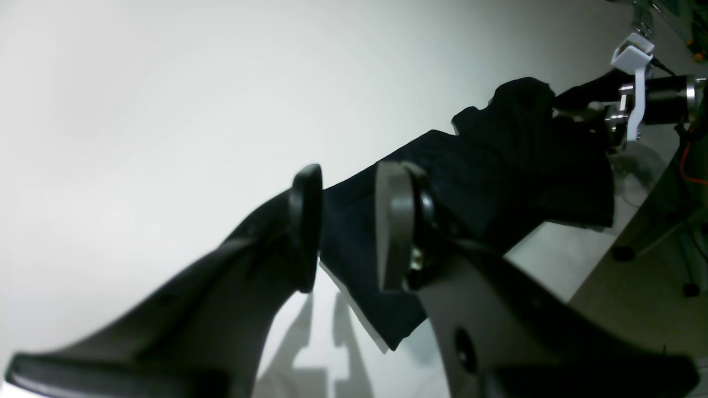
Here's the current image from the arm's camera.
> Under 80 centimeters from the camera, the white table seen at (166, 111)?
yes
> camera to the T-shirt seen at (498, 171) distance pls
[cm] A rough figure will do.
approximately 38 centimeters
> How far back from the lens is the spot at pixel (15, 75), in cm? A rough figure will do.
approximately 32 centimeters
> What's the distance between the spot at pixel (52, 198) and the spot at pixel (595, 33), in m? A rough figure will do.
approximately 0.80 meters
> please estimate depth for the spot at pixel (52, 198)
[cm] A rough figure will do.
approximately 29 centimeters
